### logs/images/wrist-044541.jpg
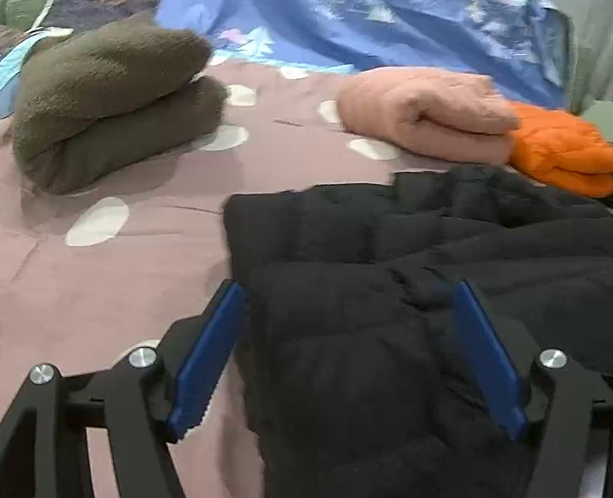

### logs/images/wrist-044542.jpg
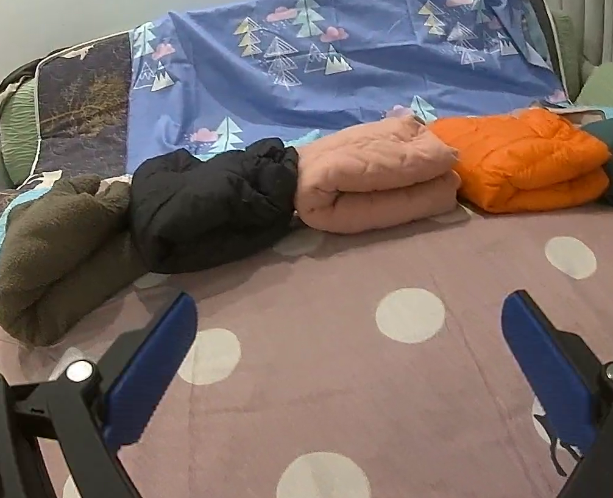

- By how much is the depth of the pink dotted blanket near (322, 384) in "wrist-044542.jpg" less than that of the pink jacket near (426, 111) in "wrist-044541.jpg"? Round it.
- 13 centimetres
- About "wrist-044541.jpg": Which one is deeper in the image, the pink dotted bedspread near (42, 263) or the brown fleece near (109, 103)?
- the brown fleece
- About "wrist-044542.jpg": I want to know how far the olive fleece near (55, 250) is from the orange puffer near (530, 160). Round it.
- 62 centimetres
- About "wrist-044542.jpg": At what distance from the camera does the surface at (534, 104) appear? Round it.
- 93 centimetres
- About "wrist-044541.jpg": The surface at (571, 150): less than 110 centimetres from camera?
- yes
